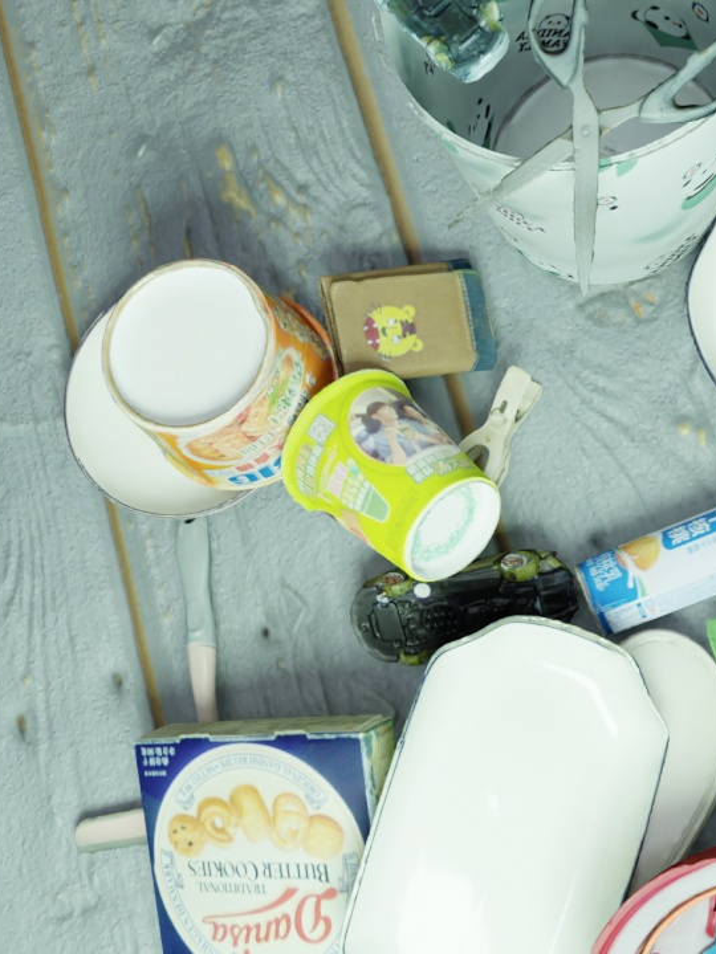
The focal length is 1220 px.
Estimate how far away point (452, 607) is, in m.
0.814
